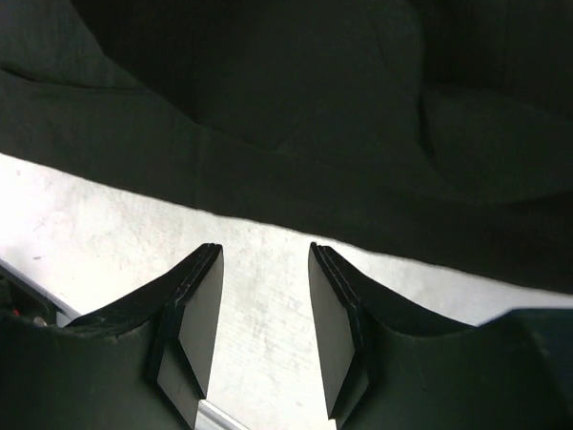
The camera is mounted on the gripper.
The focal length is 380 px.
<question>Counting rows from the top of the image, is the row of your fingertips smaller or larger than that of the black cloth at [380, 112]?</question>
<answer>larger</answer>
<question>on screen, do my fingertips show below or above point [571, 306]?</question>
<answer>above</answer>
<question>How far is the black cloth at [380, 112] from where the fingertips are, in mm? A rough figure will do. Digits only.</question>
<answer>118</answer>
